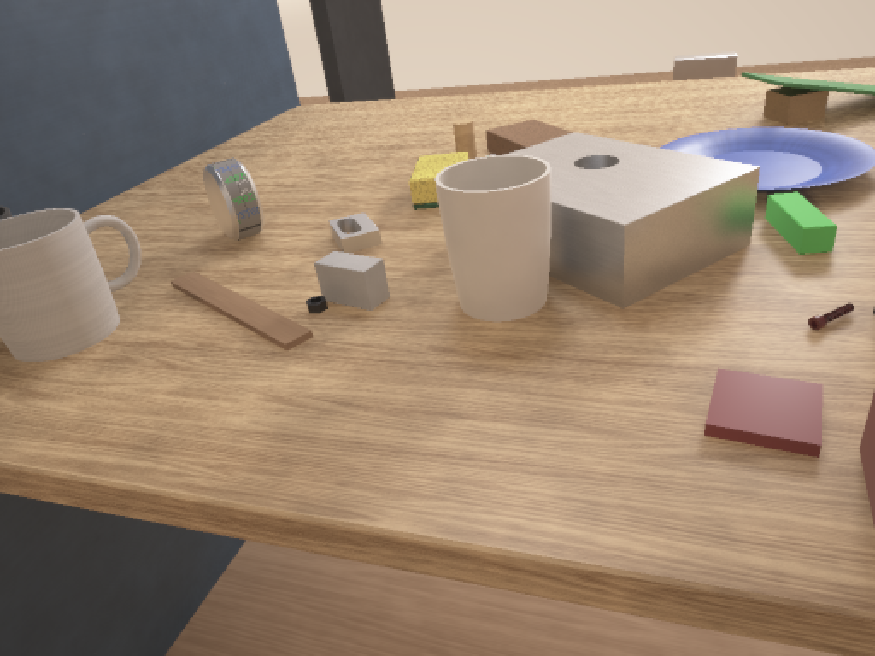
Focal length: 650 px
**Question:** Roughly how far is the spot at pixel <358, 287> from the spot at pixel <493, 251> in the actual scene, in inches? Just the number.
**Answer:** 5

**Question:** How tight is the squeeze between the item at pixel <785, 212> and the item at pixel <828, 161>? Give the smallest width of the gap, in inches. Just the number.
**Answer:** 1

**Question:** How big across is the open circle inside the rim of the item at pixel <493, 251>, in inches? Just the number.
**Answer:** 3

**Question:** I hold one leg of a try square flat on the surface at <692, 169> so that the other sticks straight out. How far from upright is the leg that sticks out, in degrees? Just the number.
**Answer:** 0

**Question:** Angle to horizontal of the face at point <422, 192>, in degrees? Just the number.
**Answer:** 90

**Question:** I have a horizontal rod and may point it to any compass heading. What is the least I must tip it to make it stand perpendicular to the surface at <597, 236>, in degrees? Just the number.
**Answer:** 0

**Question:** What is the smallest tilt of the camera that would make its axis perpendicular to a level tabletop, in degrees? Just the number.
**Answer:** 60

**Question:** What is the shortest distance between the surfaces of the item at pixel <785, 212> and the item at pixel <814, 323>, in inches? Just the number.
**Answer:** 4

